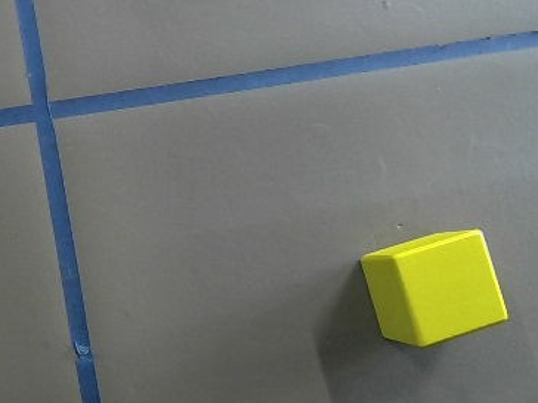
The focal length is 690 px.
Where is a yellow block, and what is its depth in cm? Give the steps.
Location: (435, 288)
Endpoints: (372, 307), (494, 270)
Size in the image = √((494 - 372)² + (307 - 270)²) = 127 px
Real size ≈ 6.7 cm
Depth = focal length × real size / size in the image = 690 × 6.7 / 127 = 36.4 cm
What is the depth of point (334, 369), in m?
0.388
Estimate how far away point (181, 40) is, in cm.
39.1
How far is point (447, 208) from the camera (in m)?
0.401
